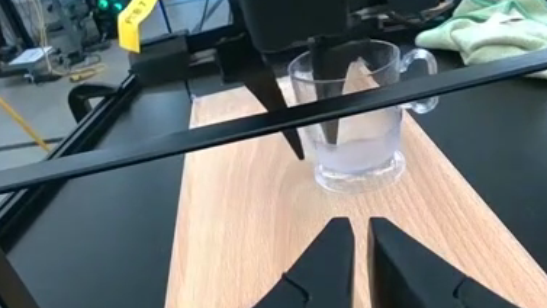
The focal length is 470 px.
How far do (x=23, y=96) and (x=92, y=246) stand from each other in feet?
13.17

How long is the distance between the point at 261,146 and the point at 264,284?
16.5 cm

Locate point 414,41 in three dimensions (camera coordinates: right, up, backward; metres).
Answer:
(0.207, 0.164, -0.672)

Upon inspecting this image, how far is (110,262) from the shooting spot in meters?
0.37

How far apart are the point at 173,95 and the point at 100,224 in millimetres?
308

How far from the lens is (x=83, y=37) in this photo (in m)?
4.57

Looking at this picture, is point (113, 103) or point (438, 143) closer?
point (438, 143)

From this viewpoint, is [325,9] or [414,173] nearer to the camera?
[325,9]

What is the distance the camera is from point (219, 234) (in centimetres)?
31.0

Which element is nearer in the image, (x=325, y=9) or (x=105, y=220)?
(x=325, y=9)

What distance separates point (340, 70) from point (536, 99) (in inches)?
11.11

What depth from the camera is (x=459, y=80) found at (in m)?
0.12

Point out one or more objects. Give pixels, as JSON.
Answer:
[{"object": "clear glass cup", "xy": [353, 128]}]

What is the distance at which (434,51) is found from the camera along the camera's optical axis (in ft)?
2.06

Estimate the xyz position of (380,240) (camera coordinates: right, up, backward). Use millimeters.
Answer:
(21, -17, -90)

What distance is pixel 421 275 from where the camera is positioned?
73 millimetres

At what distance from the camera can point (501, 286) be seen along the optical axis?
217 millimetres

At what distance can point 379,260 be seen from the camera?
87mm
